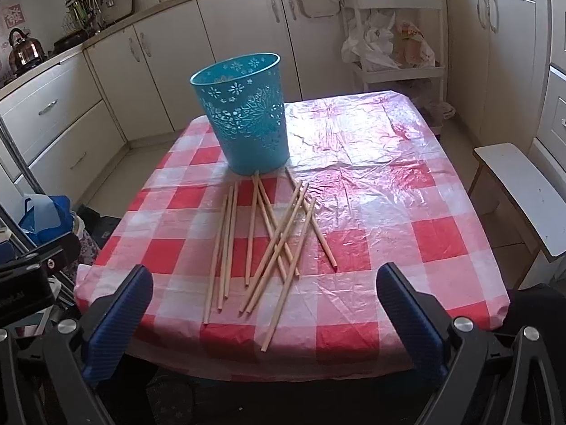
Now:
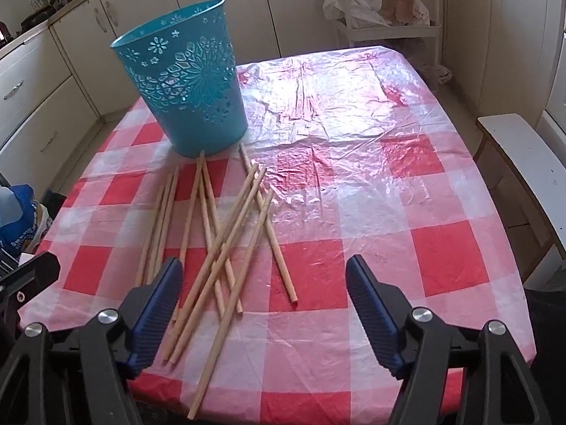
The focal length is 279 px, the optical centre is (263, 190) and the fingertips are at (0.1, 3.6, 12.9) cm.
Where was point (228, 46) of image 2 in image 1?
[281, 92]
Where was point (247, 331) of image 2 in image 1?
[303, 287]
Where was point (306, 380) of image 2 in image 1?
[347, 315]
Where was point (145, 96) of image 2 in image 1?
[216, 125]
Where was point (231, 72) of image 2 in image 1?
[282, 112]
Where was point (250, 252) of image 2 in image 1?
[302, 239]
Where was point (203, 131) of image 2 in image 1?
[259, 156]
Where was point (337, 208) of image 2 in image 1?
[360, 210]
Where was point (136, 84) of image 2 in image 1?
[211, 115]
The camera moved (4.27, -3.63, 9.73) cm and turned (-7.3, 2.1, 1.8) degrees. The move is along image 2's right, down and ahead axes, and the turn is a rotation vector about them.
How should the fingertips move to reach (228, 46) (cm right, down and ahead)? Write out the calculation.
Same point in image 1: (281, 92)
Lens distortion: too large to triangulate
Estimated depth ~ 25.3 cm
Right of the camera ~ -3.6 cm
Down from the camera ~ -14.6 cm
Offset = (right, down, depth) - fingertips = (-3.6, -14.6, 25.3) - (0.1, 3.6, 12.9) = (-3.7, -18.2, 12.4) cm
Is that point where the fingertips would close? no
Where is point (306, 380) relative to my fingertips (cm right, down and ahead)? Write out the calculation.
Same point in image 1: (347, 315)
Lens distortion: too large to triangulate
Estimated depth ~ 14.1 cm
Right of the camera ~ 2.7 cm
Down from the camera ~ 11.7 cm
Offset = (right, down, depth) - fingertips = (2.7, 11.7, 14.1) - (0.1, 3.6, 12.9) = (2.6, 8.1, 1.2) cm
Is that point where the fingertips would close? no
